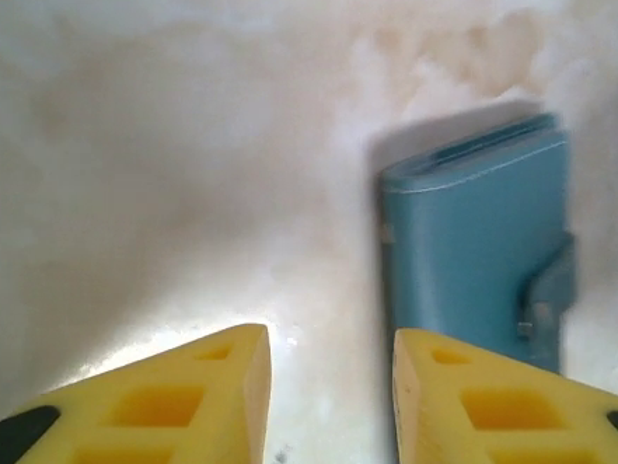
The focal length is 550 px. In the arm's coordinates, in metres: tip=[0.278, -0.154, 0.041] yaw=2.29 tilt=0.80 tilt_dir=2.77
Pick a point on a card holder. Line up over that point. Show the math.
Card holder: at (478, 239)
Going straight down, the gripper lands at: (240, 303)
Offset right in the picture ≈ 0.058 m
Offset up in the picture ≈ 0.008 m
Picture right, in the arm's axes = (cos(yaw), sin(yaw)) = (cos(2.29), sin(2.29)) = (-0.659, 0.752)
Picture up, in the arm's axes = (-sin(yaw), cos(yaw)) = (-0.752, -0.659)
Move = offset right × picture right + offset up × picture up = 0.058 × (-0.659, 0.752) + 0.008 × (-0.752, -0.659) = (-0.044, 0.038) m
Target = tip + move = (0.278, -0.154) + (-0.044, 0.038) = (0.234, -0.116) m
Distance to move = √((-0.044)² + 0.038²) = 0.058 m
Lined up to begin with (within 0.02 m)? 0.058 ≥ 0.02, so no
